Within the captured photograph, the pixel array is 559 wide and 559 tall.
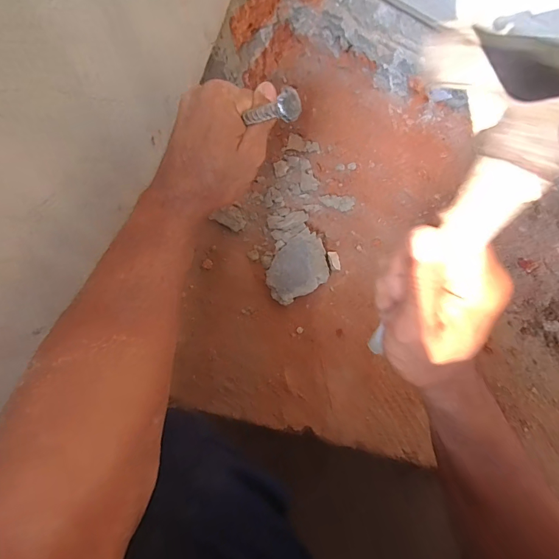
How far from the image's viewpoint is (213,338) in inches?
19.64

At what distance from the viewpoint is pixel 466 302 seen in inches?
8.43

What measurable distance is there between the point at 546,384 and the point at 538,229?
18.8 centimetres

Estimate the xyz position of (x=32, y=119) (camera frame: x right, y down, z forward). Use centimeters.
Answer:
(-16.3, -10.7, 25.5)

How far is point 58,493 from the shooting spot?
0.188 meters

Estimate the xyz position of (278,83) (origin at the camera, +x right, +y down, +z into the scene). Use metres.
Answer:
(0.000, -0.295, 0.551)

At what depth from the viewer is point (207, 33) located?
14.50 inches

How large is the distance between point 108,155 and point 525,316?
49.7 centimetres

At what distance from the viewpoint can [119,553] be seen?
208 mm

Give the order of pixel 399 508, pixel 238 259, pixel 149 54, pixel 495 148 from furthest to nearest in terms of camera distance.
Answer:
pixel 399 508, pixel 238 259, pixel 149 54, pixel 495 148

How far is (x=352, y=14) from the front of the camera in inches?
17.23

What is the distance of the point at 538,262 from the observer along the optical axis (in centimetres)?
45.3

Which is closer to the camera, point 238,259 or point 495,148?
point 495,148

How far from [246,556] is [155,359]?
0.154 meters

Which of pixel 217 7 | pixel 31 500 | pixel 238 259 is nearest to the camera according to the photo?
pixel 31 500

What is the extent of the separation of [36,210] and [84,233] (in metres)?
0.055

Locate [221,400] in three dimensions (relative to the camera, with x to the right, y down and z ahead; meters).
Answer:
(-0.070, 0.148, 0.471)

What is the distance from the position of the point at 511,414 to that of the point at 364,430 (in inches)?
6.72

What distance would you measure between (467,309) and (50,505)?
9.31 inches

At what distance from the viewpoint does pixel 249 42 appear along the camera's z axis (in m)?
0.468

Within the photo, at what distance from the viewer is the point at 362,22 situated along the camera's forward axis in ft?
1.434

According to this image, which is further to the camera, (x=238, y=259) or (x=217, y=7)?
(x=238, y=259)

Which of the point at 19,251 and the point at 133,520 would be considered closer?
the point at 133,520
